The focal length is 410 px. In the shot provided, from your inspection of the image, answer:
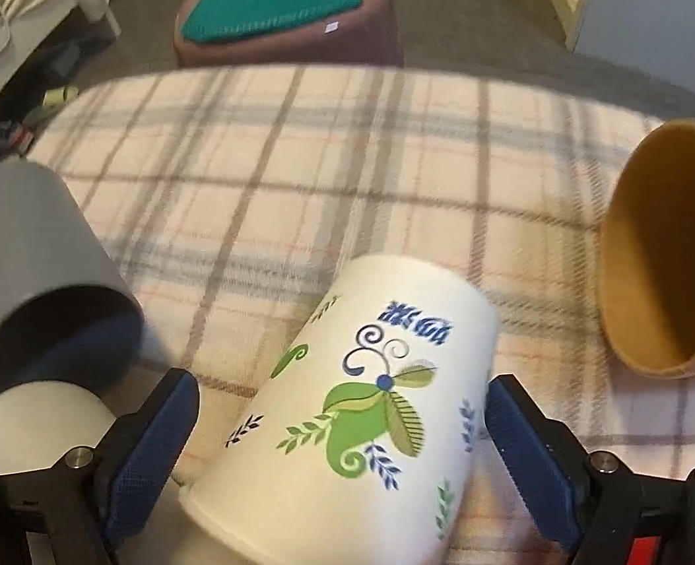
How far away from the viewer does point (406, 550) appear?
0.068m

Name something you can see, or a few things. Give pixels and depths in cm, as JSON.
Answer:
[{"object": "leaf cup", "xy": [364, 435], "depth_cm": 7.8}]

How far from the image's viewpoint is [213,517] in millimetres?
68

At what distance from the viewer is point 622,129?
18.2 cm

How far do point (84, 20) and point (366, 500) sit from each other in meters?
1.781

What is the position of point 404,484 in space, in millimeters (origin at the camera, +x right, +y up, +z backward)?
(12, -41, -74)

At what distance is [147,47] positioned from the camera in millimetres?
1146

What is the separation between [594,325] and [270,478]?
0.137 m

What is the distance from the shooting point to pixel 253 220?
0.578 feet

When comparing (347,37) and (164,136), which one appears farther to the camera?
(347,37)

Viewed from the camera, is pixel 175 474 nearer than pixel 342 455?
No

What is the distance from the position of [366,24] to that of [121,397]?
1.207 feet

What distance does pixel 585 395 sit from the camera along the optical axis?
13.3cm

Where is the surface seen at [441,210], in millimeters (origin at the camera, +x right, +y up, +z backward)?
(40, 31, -170)

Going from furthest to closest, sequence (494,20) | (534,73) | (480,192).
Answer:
(494,20), (534,73), (480,192)

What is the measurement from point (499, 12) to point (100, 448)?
1.501 metres

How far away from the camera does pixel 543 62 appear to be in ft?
3.154

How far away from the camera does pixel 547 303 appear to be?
0.149 meters
